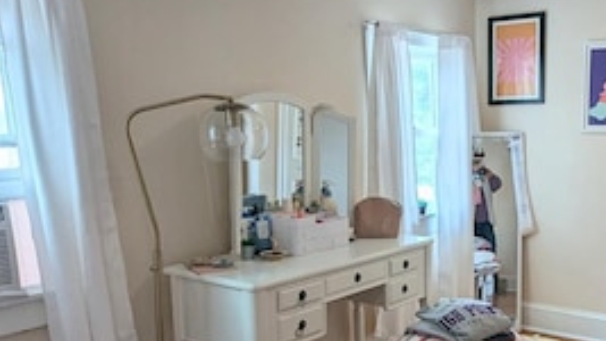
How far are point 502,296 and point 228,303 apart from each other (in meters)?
2.46

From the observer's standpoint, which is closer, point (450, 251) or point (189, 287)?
point (189, 287)

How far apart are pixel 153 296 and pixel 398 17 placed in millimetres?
2067

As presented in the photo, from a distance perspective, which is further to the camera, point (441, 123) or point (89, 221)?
point (441, 123)

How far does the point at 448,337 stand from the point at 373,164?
1.42 m

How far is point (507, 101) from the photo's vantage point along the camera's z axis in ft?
14.6

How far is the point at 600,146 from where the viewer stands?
4.01 metres

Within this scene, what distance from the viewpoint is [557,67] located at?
4.18 metres

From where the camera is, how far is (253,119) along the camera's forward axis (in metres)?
3.06

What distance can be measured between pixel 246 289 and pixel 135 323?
1.70 feet

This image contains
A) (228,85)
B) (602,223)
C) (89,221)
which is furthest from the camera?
(602,223)

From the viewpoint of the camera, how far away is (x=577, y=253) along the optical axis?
416cm

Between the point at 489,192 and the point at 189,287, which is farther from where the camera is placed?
the point at 489,192

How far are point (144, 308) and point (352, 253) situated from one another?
90 cm

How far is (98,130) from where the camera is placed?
257 cm

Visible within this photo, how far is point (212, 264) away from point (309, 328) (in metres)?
0.47

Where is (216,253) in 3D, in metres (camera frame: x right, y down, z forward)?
(-0.35, 0.37, 3.10)

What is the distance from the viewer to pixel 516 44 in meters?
4.35

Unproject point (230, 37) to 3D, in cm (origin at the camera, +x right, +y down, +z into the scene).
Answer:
(-28, -56, 313)

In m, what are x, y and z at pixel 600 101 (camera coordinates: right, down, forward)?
(1.83, -0.44, 3.98)

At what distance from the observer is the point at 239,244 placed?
120 inches

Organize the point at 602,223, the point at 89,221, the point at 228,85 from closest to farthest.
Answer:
the point at 89,221 → the point at 228,85 → the point at 602,223

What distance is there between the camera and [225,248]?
312cm
